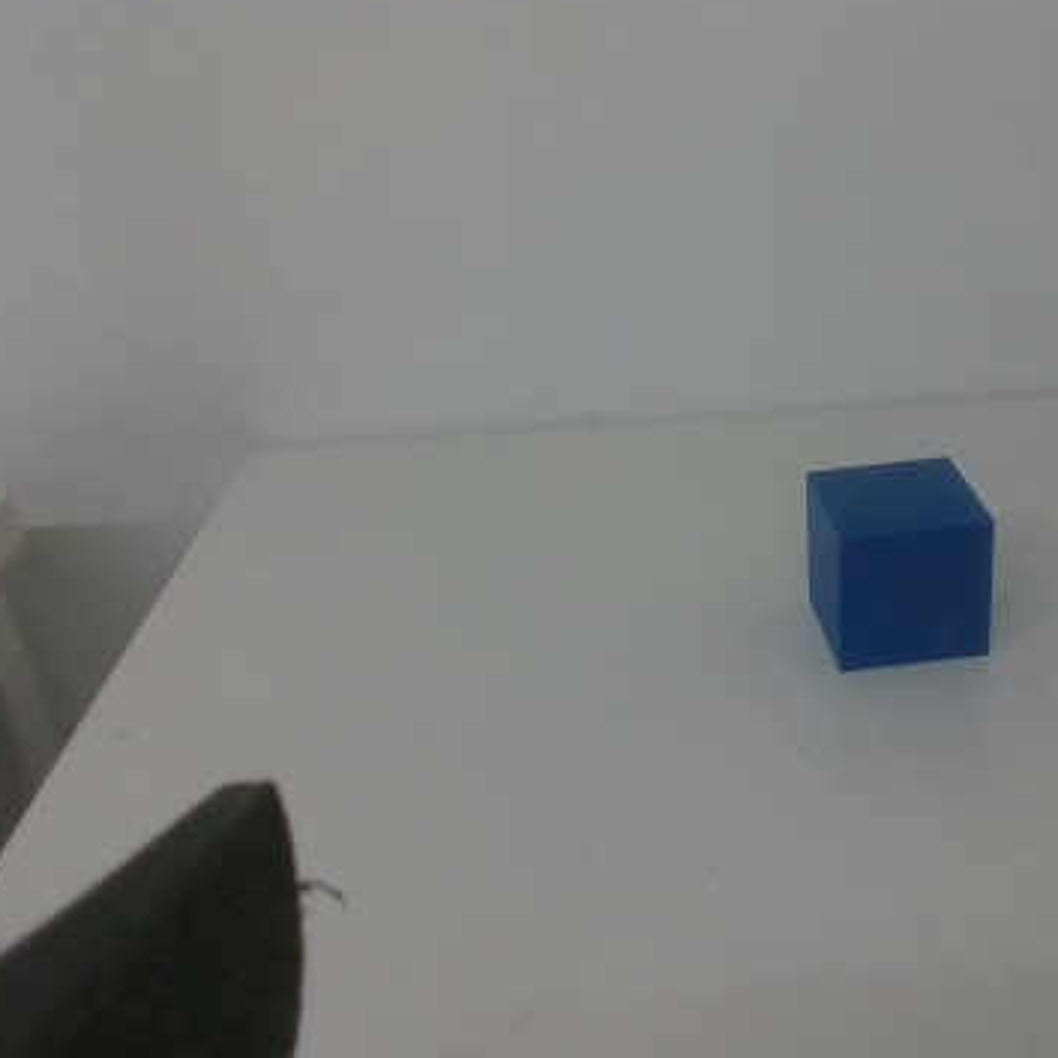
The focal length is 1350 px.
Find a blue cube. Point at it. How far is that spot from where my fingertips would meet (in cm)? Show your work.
Where the fingertips would meet: pixel (734, 851), depth ~ 11.9 cm
Blue cube: pixel (900, 520), depth ~ 42.6 cm
Forward = object depth - fingertip depth = 42.6 - 11.9 = 30.7 cm
Right of the fingertips ~ 6.2 cm
Down from the fingertips ~ -3.0 cm
Distance = sqrt(forward**2 + right**2 + down**2) = sqrt(30.7**2 + 6.2**2 + (-3.0)**2) = 31.5 cm
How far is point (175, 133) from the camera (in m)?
0.594
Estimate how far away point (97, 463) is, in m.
0.669
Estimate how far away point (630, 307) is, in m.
0.630
